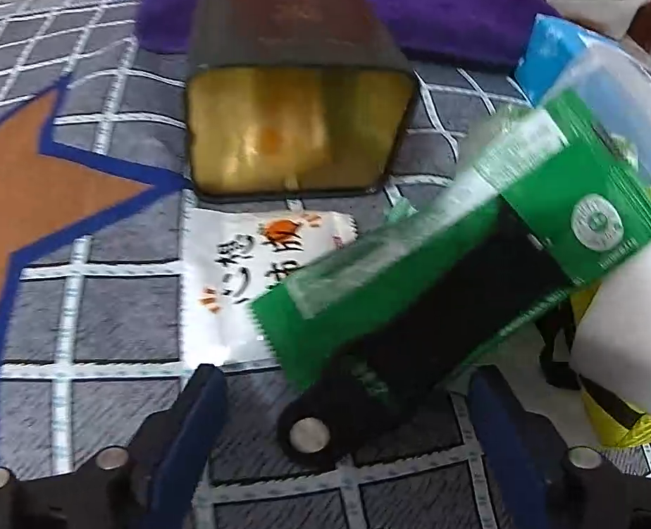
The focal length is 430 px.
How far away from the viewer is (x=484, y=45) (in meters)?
0.25

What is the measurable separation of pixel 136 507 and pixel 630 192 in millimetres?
131

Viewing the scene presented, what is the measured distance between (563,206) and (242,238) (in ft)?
0.35

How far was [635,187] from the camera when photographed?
8.9 centimetres

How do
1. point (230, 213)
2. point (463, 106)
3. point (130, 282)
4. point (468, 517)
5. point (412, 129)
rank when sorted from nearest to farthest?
1. point (468, 517)
2. point (130, 282)
3. point (230, 213)
4. point (412, 129)
5. point (463, 106)

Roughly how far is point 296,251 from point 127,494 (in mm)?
103

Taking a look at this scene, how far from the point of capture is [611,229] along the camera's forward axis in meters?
0.09

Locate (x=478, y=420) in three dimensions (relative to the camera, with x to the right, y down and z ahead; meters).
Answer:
(0.040, 0.042, 0.106)

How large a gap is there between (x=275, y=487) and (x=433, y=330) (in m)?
0.06

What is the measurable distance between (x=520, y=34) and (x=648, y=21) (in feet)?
1.97

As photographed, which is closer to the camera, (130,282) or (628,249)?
(628,249)

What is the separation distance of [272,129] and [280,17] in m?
0.04

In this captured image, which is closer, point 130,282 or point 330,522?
point 330,522

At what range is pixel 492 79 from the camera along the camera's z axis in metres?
0.26

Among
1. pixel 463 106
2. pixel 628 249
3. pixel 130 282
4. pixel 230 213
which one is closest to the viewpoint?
pixel 628 249

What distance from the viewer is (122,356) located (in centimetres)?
12.4

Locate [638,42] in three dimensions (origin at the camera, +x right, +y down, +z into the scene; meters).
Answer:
(0.576, -0.414, 0.567)

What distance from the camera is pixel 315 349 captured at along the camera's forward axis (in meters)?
0.12

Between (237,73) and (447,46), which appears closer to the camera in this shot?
(237,73)

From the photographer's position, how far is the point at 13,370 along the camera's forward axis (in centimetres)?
11.2

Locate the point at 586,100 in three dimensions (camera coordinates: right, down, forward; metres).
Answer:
(0.138, -0.088, 0.189)

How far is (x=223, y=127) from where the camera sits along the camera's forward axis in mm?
138

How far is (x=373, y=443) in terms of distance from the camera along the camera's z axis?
0.12 m
